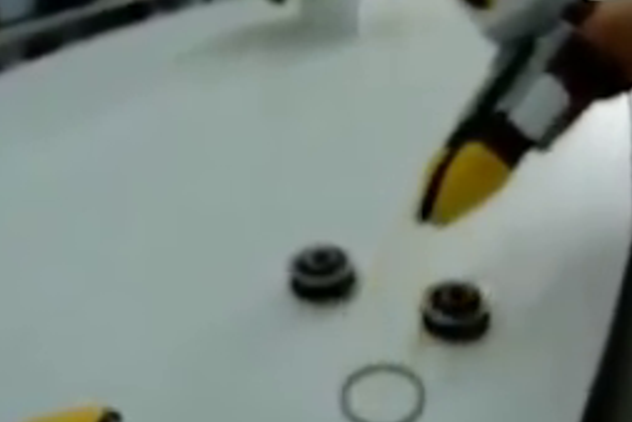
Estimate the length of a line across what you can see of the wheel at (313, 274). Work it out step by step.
True size ≈ 4.1 cm
Edge pixels: (291, 274), (355, 274)
Apparent size = 355 - 291 = 64 px
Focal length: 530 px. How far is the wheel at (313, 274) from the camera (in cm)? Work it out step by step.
Depth = focal length * true size / apparent size = 530 * 4.1 / 64 = 34.0 cm
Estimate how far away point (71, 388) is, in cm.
25.0
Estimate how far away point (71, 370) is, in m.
0.262
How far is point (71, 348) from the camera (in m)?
0.279
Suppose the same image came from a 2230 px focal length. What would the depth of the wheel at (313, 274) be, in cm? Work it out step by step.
Depth = focal length * true size / apparent size = 2230 * 4.1 / 64 = 142.9 cm
